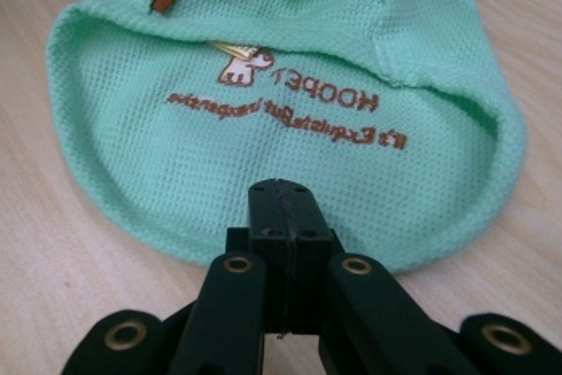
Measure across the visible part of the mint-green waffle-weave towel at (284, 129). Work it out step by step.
Physical size ≈ 17.1 cm
Edges: (57, 129), (522, 129)
Apparent size = 522 - 57 = 465 px
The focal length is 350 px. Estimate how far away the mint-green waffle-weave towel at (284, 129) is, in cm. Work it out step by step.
Distance = focal length * physical size / apparent size = 350 * 17.1 / 465 = 12.9 cm
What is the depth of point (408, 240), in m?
0.117
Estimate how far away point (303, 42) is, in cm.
15.1
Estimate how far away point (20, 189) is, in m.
0.138
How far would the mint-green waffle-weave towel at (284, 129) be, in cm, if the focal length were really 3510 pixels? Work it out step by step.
Distance = focal length * physical size / apparent size = 3510 * 17.1 / 465 = 129.1 cm
